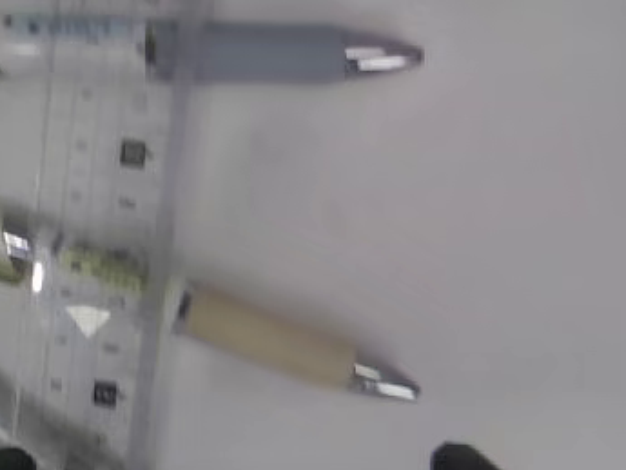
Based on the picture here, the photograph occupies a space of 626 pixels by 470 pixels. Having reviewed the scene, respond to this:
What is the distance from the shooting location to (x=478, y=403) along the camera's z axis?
8.03 inches

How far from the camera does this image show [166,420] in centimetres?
19.9

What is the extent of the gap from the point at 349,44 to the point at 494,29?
1.21 inches

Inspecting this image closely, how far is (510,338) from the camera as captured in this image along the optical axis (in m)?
0.202

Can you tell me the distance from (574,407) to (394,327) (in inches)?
1.73

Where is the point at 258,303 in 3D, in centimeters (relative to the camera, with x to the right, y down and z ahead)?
(-1.2, 1.5, 19.6)

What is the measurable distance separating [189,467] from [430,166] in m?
0.086

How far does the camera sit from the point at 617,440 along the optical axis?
0.208m

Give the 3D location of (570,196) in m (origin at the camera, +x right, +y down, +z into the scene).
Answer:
(0.054, -0.008, 0.199)

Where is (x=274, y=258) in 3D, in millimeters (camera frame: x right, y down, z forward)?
(-8, 5, 196)

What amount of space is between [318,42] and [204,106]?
0.089ft

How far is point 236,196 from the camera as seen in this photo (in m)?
0.193

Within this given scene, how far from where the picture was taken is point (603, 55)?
0.641 ft

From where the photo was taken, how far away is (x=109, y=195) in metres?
0.191

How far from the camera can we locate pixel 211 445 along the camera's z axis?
0.201 metres

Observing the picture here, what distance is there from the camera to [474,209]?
7.79 inches

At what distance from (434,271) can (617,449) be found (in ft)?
0.191

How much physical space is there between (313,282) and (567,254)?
5.5 cm
